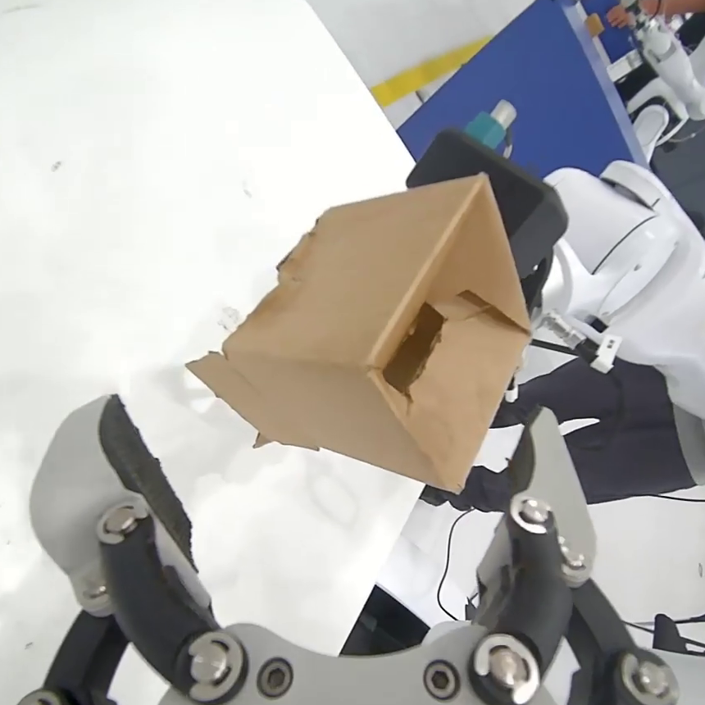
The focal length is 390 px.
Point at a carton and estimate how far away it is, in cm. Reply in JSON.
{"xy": [389, 337], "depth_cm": 10.8}
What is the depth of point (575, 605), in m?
0.082
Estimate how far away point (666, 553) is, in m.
2.908
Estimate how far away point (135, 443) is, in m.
0.102
